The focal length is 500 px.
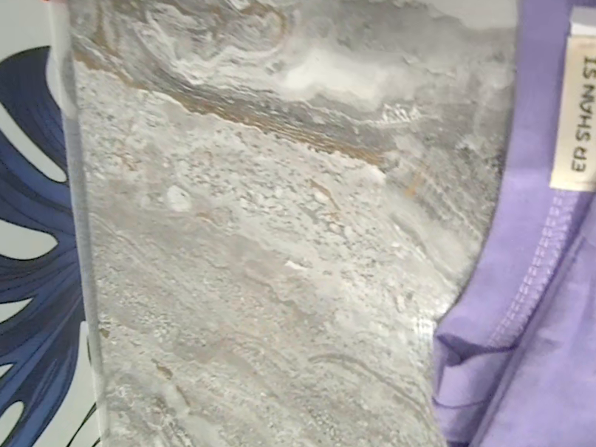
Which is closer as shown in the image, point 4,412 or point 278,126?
point 278,126

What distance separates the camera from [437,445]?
0.188m

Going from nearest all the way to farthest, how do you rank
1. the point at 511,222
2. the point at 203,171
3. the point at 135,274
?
the point at 511,222 → the point at 203,171 → the point at 135,274

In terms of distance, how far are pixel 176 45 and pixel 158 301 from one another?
10.4cm

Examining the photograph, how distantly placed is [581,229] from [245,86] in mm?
119

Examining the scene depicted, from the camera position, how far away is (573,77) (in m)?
0.125

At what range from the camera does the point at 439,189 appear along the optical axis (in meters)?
0.155

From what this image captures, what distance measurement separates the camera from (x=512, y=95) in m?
0.135

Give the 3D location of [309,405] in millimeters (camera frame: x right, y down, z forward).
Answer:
(6, 70, 211)

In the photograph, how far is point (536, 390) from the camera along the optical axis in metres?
0.160

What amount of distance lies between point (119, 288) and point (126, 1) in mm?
115

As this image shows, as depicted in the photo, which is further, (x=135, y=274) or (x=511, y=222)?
(x=135, y=274)

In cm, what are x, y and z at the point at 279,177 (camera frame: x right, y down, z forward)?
(-0.5, -1.6, 18.2)

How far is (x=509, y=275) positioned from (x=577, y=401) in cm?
4.7

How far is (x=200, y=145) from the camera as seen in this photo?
0.194m

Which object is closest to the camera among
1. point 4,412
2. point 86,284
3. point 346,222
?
point 346,222

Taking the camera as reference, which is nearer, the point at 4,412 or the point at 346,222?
the point at 346,222

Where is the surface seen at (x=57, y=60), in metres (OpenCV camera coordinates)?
(-0.117, -0.077, 0.274)

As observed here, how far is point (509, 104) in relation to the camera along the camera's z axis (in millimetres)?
137

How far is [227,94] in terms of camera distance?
181 millimetres

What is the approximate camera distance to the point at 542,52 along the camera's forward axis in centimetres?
12.7

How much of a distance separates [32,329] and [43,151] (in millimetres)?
90

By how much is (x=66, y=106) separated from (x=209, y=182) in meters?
0.128
